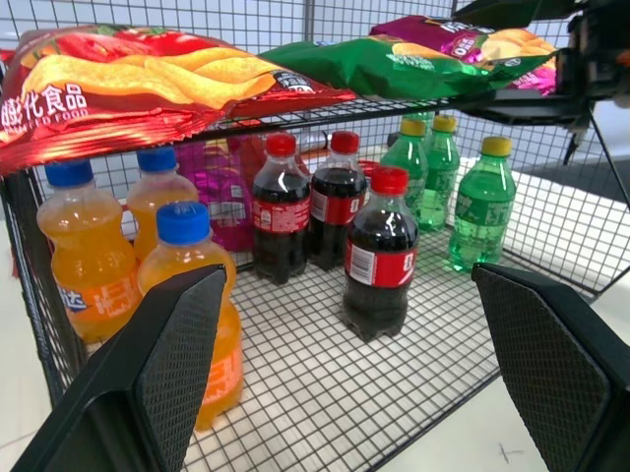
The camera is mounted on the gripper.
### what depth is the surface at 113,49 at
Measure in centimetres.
16.1 centimetres

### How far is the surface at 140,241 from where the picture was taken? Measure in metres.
0.314 metres

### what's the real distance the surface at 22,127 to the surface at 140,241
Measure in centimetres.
20.1 centimetres

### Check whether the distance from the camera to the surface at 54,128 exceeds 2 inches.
yes

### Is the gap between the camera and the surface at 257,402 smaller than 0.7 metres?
yes

